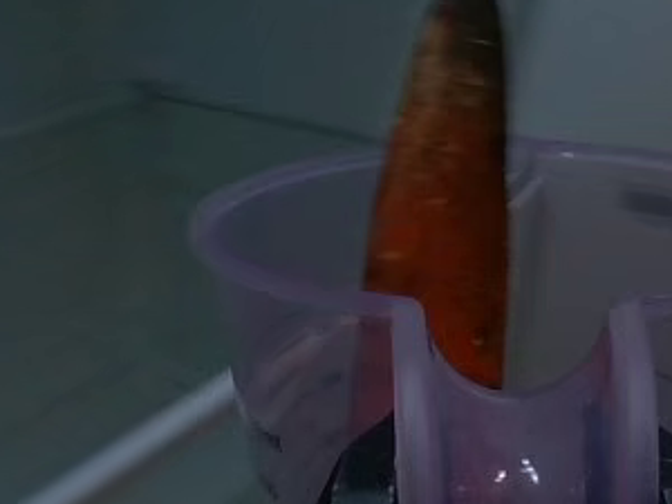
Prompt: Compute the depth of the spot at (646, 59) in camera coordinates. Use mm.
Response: 393 mm.

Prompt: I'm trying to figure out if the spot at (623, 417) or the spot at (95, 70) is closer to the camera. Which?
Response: The spot at (623, 417).

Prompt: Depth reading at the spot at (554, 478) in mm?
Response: 84 mm.

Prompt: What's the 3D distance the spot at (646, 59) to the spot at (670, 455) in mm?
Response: 347 mm.

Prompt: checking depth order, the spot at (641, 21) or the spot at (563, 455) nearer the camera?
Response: The spot at (563, 455).

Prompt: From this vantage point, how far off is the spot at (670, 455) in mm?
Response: 79 mm.

